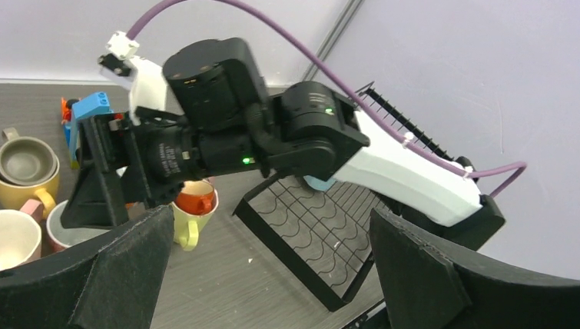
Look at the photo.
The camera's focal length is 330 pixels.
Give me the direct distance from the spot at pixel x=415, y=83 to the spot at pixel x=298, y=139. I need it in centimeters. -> 76.7 cm
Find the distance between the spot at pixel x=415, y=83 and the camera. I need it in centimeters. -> 93.4 cm
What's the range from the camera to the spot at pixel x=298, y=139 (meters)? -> 0.276 m
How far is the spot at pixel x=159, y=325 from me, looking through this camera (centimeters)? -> 49.1 cm
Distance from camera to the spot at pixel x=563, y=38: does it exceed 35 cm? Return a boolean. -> true
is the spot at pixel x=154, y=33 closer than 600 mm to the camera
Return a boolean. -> false
